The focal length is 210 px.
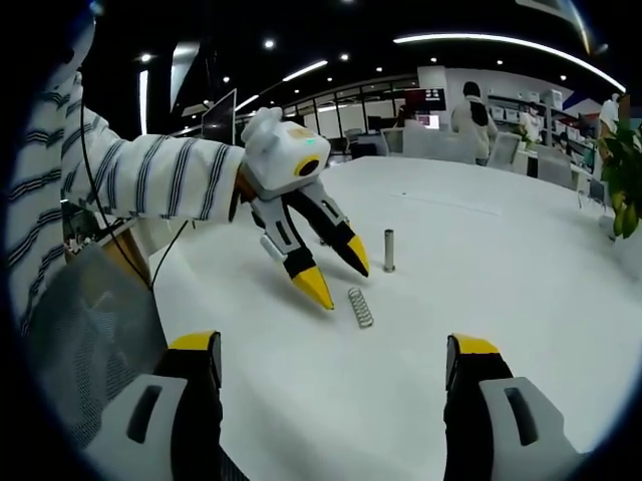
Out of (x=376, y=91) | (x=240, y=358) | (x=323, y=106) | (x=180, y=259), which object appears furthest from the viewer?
(x=323, y=106)

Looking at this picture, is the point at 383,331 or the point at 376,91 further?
the point at 376,91

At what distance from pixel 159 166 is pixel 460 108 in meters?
2.674

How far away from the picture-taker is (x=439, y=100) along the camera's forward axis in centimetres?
234.6

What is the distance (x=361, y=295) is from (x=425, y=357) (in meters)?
0.104

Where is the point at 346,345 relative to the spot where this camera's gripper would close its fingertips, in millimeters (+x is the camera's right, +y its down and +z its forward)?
(12, 36, 65)

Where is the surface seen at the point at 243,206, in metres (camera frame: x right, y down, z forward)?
(-0.289, -0.127, 0.661)

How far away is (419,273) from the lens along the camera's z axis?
0.860 feet

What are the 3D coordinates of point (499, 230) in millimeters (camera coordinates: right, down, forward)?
(323, -27, 311)

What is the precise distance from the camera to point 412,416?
11.6 centimetres

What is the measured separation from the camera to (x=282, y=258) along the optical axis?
7.90 inches

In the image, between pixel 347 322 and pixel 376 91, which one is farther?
pixel 376 91

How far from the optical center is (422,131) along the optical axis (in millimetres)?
1057

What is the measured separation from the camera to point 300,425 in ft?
0.405

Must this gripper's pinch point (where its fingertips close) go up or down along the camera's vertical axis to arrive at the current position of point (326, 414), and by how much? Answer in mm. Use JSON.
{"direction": "down", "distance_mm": 75}

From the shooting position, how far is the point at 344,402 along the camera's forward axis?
139mm

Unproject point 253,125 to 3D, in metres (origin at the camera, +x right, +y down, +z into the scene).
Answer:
(-0.065, -0.102, 0.152)

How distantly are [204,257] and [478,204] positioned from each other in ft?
2.100

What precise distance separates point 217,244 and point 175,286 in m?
0.152

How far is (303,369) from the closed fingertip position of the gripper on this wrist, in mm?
78

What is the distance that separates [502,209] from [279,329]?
0.524 metres

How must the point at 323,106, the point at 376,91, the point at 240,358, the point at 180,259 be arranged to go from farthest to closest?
the point at 323,106 > the point at 376,91 > the point at 180,259 > the point at 240,358

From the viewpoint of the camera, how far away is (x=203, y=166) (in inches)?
8.10

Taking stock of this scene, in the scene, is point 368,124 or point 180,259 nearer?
point 180,259

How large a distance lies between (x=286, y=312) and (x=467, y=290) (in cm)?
22.3

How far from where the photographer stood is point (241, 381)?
0.162 meters

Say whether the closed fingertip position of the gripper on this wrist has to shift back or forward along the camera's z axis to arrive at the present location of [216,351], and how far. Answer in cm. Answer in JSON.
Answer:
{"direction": "back", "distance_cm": 3.7}
